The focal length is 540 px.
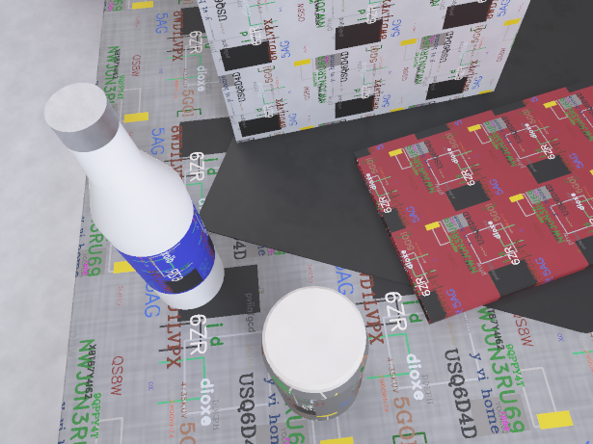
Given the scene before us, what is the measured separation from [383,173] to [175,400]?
26.0 cm

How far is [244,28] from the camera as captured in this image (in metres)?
0.398

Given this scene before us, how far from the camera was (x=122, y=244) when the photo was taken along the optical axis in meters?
0.334

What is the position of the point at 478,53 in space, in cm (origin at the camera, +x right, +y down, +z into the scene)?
(16.5, -15.3, 47.6)

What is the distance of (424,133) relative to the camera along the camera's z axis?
19.82 inches

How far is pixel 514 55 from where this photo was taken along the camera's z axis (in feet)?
1.812

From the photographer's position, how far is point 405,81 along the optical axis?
19.30 inches

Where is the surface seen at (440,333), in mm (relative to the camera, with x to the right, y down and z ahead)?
(116, 90, 431)

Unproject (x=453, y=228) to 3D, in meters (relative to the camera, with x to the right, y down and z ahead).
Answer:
(0.136, 0.006, 0.458)

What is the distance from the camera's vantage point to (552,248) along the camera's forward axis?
1.458ft

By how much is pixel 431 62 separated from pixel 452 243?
16.4cm

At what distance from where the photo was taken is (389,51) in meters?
0.451

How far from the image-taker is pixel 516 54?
553 millimetres

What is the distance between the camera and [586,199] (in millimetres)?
462

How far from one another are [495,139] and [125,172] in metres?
0.349
